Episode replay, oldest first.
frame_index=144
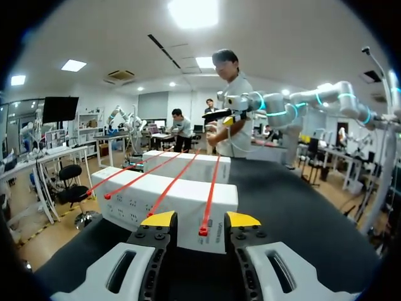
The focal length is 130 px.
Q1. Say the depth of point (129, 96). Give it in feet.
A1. 16.9

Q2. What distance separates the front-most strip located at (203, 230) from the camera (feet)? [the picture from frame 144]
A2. 0.3

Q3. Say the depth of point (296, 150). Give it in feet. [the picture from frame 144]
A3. 7.5

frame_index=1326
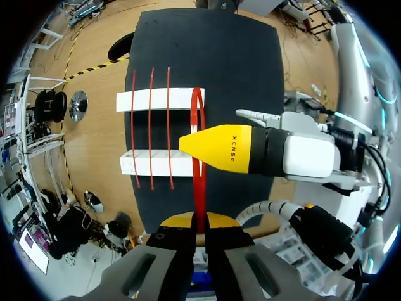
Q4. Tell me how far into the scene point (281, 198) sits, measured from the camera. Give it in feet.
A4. 5.5

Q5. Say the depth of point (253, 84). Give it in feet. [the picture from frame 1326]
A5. 1.6

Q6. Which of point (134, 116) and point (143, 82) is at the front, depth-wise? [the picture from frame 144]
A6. point (134, 116)

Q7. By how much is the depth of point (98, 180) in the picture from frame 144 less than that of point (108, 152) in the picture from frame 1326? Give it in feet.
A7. 3.4

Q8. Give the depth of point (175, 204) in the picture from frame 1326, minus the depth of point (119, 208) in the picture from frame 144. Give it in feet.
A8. 1.2

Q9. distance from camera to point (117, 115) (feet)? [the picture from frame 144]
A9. 15.1

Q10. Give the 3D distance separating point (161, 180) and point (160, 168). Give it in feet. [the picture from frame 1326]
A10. 0.5

